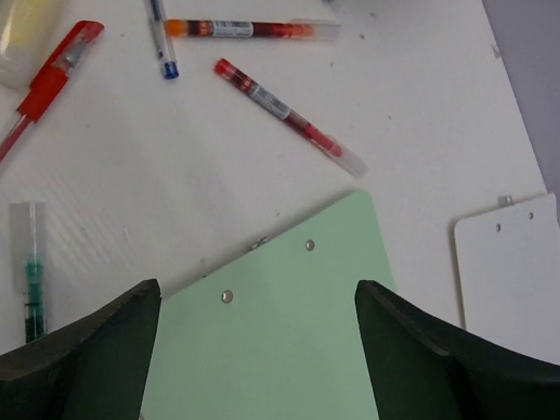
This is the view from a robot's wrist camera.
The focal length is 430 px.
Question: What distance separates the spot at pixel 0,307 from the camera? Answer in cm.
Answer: 19.4 cm

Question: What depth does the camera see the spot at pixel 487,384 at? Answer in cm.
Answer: 6.5 cm

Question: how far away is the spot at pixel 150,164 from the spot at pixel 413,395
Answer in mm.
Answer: 193 mm

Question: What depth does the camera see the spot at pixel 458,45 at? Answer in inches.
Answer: 17.5 in

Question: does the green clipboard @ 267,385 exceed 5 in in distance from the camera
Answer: yes

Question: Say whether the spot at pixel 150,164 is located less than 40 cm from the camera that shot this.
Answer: yes

